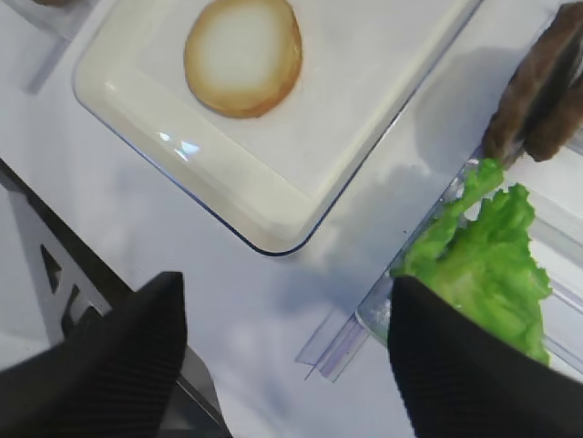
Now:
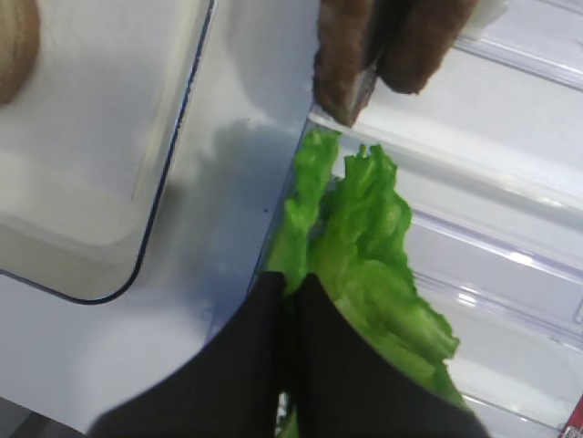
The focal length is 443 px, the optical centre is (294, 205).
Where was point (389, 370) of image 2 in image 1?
on the gripper
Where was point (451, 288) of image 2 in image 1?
hidden
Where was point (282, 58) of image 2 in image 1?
[451, 131]
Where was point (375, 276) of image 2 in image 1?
[498, 252]
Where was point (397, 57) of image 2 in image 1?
[544, 127]
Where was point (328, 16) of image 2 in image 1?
[510, 92]
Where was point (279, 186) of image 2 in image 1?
[421, 216]
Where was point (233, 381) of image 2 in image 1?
on the gripper
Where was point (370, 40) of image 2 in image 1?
[530, 112]
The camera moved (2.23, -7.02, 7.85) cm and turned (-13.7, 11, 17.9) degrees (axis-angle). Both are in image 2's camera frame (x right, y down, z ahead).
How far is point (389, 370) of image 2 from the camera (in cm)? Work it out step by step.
In image 1: it moves with the camera, so can't triangulate
Estimated depth ≈ 7.3 cm
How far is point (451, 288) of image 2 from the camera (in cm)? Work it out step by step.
In image 1: hidden, so can't triangulate
Estimated depth ≈ 21.2 cm
